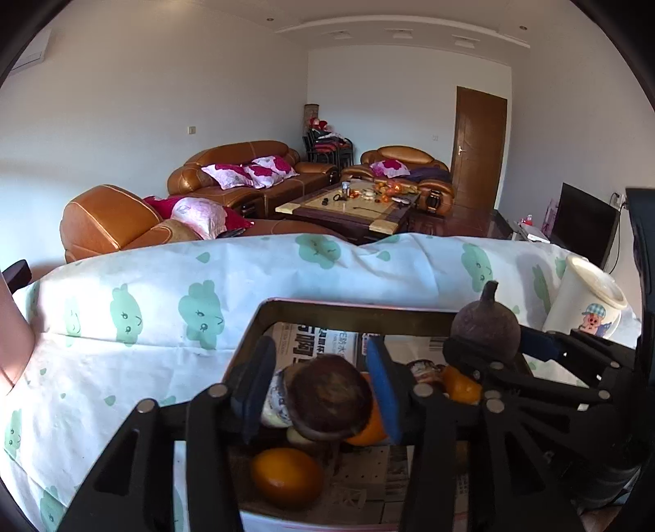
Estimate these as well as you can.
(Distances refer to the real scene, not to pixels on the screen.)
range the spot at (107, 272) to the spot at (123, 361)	10.1 centimeters
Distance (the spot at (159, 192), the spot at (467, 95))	457.1 centimeters
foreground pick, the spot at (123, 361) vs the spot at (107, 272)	the spot at (123, 361)
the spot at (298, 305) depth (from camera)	18.7 centimeters
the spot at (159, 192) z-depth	202.3 centimeters
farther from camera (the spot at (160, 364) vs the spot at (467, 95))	the spot at (467, 95)
